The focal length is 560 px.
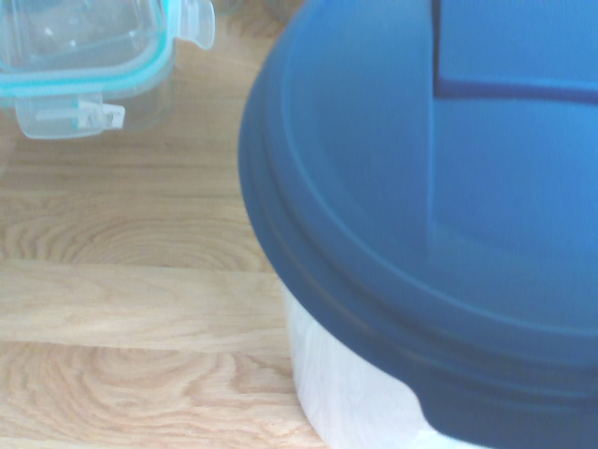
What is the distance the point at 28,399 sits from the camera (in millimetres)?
300

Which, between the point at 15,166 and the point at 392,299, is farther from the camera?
the point at 15,166

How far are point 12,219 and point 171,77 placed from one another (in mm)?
145

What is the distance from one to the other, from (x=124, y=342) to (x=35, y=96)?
149 mm

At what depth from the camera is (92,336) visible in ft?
1.041

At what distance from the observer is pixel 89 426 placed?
294 millimetres

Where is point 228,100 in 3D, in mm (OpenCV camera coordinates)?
(-51, -84, 402)

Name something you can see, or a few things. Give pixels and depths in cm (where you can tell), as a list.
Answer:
- navy lid (440, 187)
- clip-lid box (84, 55): 34.8 cm

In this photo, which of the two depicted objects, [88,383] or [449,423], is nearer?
[449,423]

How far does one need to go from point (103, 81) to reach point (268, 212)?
0.242 m

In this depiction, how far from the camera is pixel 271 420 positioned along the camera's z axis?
0.973ft

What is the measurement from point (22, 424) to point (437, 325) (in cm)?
26.8

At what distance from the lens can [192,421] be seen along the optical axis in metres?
0.296

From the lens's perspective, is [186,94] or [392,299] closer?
[392,299]

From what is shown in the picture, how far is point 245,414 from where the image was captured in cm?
29.8

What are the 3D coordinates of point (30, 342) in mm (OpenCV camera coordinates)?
(-149, 68, 315)

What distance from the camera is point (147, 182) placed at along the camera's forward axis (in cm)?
36.7

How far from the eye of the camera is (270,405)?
30.0cm
